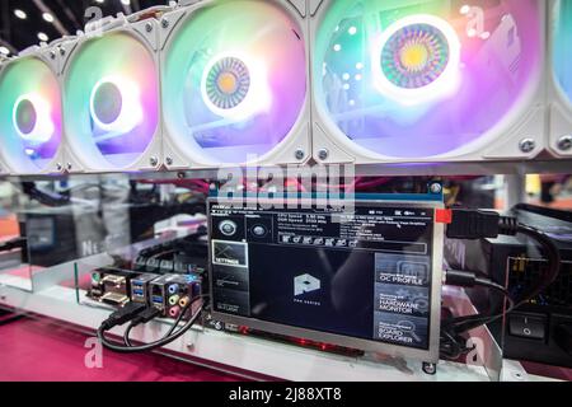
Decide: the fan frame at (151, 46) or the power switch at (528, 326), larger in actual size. The fan frame
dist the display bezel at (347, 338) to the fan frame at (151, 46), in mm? 258 mm
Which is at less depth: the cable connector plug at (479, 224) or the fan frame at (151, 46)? The cable connector plug
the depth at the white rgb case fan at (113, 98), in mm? 269 mm
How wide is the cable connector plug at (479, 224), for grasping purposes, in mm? 18 mm
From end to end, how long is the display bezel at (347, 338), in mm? 150 mm
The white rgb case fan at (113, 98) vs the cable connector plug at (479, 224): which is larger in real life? The white rgb case fan
